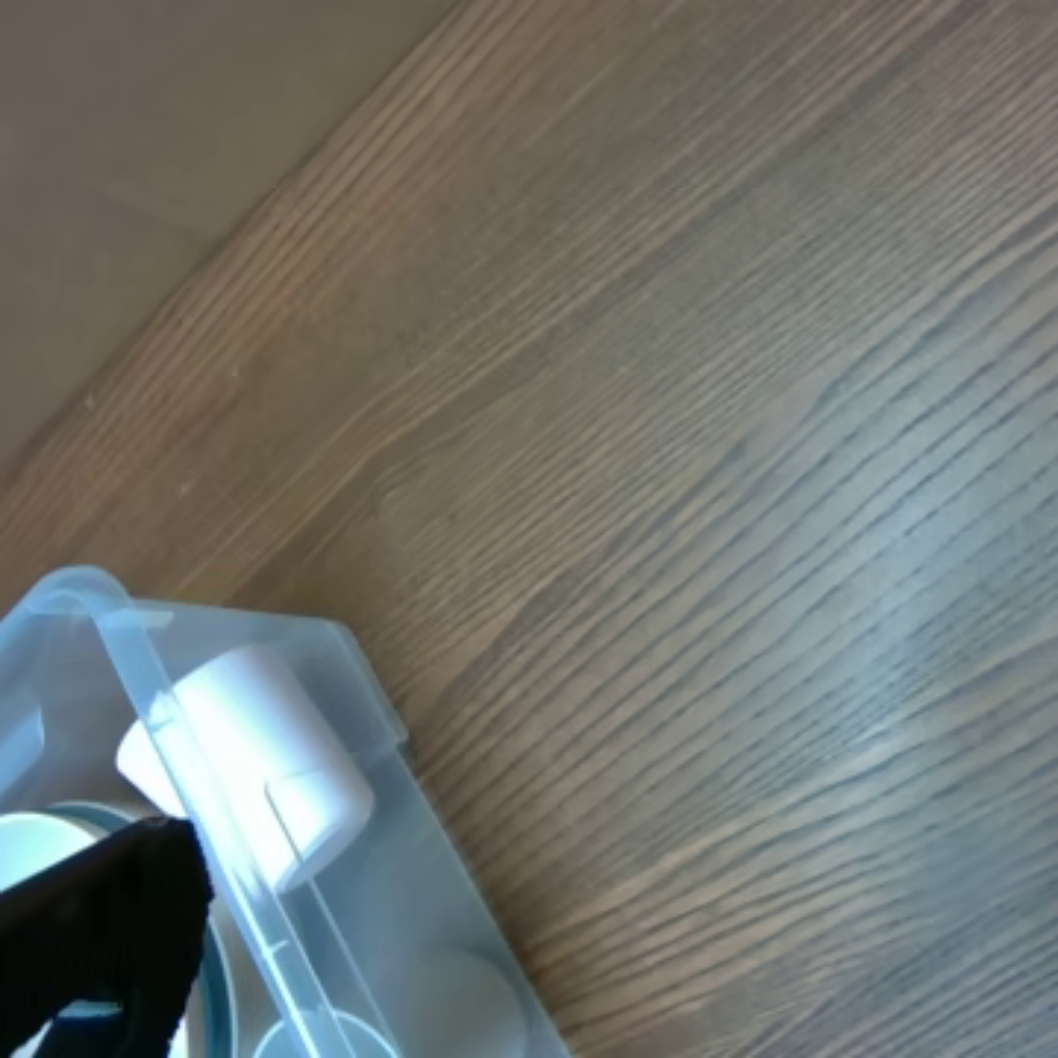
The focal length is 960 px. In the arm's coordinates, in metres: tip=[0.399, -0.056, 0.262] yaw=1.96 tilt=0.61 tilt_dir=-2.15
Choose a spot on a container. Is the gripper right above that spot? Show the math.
Container: pixel (368, 938)
Going straight down, the gripper lands at: (921, 667)
Error right in the picture ≈ -0.193 m
Error up in the picture ≈ -0.104 m
Picture right, in the arm's axes = (cos(yaw), sin(yaw)) = (cos(1.96), sin(1.96)) = (-0.379, 0.925)
Picture up, in the arm's axes = (-sin(yaw), cos(yaw)) = (-0.925, -0.379)
Move = error right · picture right + error up · picture up = -0.193 · (-0.379, 0.925) + (-0.104) · (-0.925, -0.379) = (0.169, -0.139) m
Goal = tip + move = (0.399, -0.056) + (0.169, -0.139) = (0.568, -0.195) m
Length of the move = √(0.169² + (-0.139)²) = 0.219 m
Lined up (within 0.02 m)? 0.219 ≥ 0.02, so no
